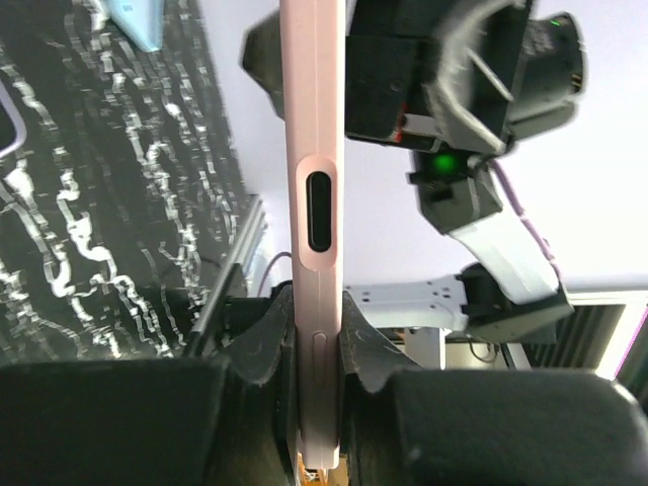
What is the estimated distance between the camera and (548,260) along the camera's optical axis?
44.2 cm

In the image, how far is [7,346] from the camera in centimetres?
24.3

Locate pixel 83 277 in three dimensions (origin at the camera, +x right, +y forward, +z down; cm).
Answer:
(-19.2, 31.1, 2.5)

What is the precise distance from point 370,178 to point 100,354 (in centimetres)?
58.0

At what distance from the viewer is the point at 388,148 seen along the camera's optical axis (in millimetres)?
740

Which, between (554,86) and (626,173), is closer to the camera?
(554,86)

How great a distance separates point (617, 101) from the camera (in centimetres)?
65.9

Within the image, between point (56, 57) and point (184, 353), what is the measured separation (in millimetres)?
323

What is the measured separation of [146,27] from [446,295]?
1.519ft

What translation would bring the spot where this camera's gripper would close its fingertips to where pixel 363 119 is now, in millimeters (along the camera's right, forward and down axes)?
(21, 51, -84)

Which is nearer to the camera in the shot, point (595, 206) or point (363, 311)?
point (363, 311)

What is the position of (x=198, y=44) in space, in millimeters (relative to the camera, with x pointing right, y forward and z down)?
(-180, 558, -289)

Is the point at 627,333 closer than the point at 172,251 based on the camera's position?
No

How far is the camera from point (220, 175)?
612 mm

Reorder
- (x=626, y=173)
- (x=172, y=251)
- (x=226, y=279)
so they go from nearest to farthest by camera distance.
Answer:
(x=172, y=251) < (x=226, y=279) < (x=626, y=173)

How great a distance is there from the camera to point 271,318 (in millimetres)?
110

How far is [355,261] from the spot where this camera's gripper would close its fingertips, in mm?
766

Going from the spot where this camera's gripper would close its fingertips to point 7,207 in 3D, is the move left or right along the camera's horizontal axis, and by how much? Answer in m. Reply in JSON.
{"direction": "left", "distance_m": 0.201}

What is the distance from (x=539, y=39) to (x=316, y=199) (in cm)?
23.0

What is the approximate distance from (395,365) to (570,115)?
271 mm

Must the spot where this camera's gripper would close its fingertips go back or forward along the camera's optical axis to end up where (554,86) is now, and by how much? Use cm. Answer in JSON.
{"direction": "forward", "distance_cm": 9.5}

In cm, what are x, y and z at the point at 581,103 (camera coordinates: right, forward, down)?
(43.5, 66.3, -24.3)

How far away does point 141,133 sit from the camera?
1.324 feet

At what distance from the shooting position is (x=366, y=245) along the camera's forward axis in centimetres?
88.2

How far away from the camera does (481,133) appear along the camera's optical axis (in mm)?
167

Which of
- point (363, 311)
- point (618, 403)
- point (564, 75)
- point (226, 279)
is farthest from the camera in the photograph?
point (226, 279)

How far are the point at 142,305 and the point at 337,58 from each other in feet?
1.23
